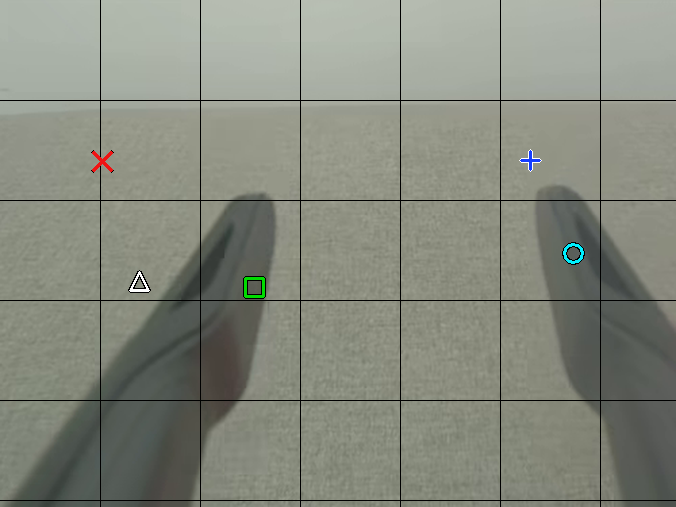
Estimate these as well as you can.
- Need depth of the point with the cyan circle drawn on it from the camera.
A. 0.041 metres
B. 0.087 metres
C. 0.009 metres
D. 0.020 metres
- B. 0.087 metres
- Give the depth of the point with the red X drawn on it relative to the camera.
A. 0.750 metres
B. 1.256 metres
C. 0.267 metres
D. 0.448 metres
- D. 0.448 metres
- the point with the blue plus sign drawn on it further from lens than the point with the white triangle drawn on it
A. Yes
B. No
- A. Yes
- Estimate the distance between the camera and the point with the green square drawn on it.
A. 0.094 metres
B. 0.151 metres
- A. 0.094 metres
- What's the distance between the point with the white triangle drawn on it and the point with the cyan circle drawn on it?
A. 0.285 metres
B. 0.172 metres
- A. 0.285 metres
